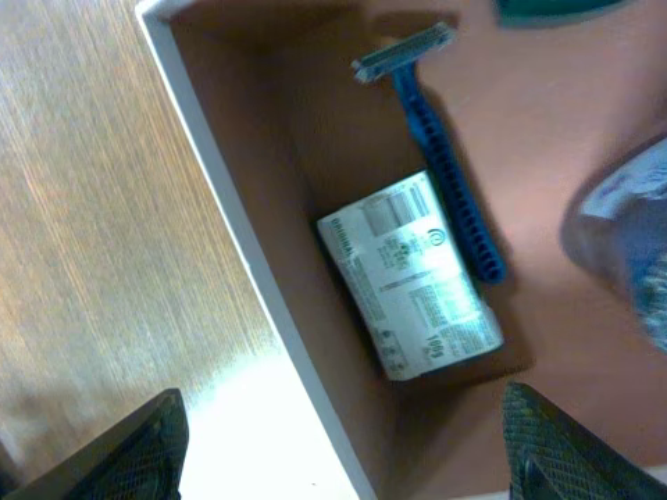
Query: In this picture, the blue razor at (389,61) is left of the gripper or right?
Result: Right
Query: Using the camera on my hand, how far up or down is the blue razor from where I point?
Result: 6 cm up
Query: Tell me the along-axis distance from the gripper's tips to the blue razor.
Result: 13 cm
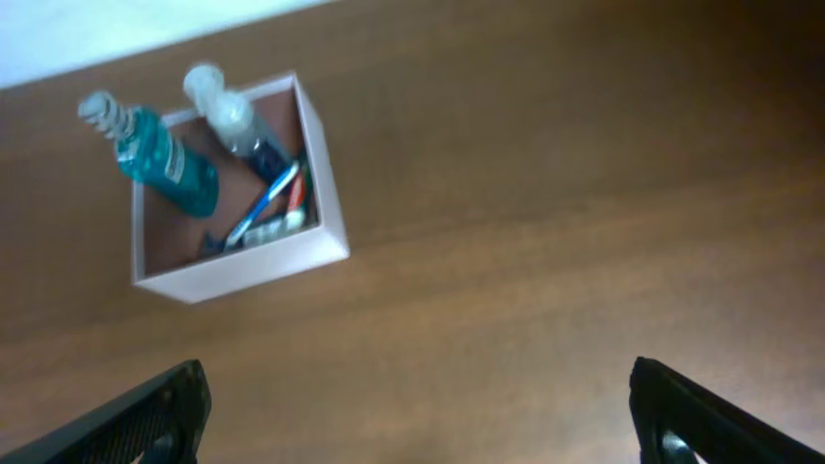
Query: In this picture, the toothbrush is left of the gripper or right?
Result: Left
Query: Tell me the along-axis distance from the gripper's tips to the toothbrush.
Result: 39 cm
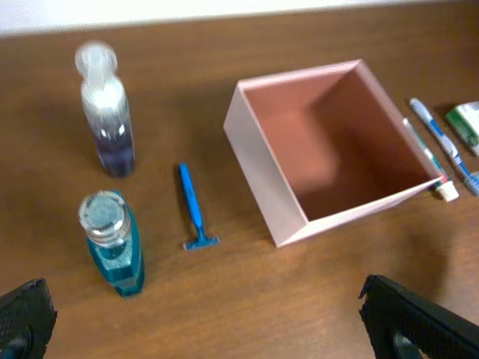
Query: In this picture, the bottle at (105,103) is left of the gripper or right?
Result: Left
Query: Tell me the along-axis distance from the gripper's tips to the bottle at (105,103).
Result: 24 cm
